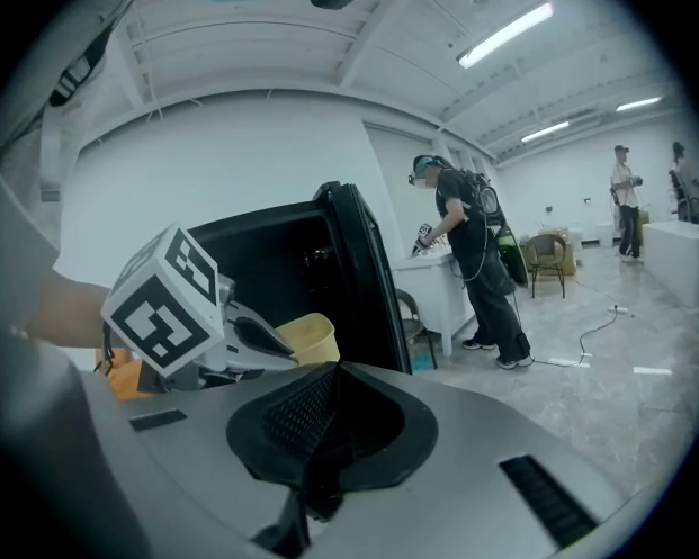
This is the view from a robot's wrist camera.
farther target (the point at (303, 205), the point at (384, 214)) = point at (384, 214)
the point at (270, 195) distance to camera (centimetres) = 105.3
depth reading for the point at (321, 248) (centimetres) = 34.0
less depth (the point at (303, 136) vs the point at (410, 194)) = point at (303, 136)
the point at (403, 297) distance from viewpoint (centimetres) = 125.3
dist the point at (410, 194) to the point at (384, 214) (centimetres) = 62.0
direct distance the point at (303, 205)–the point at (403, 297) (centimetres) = 111.4
